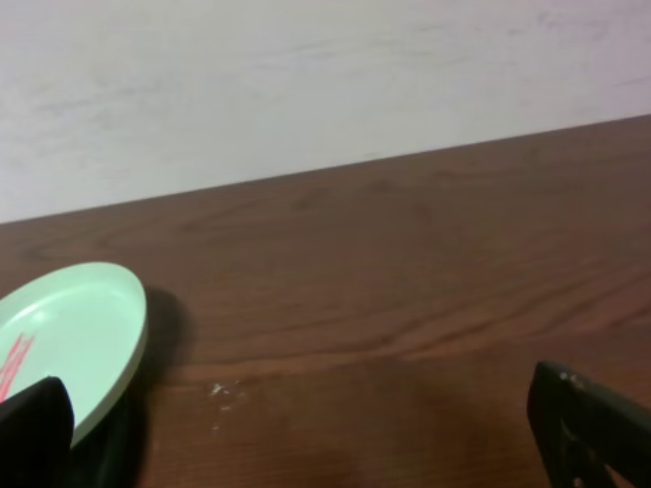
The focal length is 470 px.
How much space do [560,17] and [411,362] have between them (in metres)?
0.467

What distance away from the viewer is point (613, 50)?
0.585m

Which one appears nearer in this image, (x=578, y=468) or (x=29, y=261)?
(x=578, y=468)

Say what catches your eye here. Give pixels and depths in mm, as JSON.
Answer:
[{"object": "tilted aqua plate", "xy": [33, 357], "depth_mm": 336}]

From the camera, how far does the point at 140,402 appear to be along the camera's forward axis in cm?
31.5

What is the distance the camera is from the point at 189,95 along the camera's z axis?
546mm

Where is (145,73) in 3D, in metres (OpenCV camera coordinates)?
(-0.212, -0.200, 0.526)

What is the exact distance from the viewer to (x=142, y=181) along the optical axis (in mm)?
595

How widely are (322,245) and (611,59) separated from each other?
43.7 cm

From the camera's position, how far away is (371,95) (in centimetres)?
57.6

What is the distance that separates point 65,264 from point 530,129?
59.5 cm

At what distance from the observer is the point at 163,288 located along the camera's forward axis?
43.2 centimetres

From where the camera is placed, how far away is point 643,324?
332 mm

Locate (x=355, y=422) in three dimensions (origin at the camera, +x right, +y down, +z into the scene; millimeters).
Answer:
(18, 109, 287)

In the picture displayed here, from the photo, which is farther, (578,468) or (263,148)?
(263,148)

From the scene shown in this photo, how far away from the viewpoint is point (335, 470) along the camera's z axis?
0.857 ft

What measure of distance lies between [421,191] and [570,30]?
0.264 metres

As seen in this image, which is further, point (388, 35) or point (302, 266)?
point (388, 35)
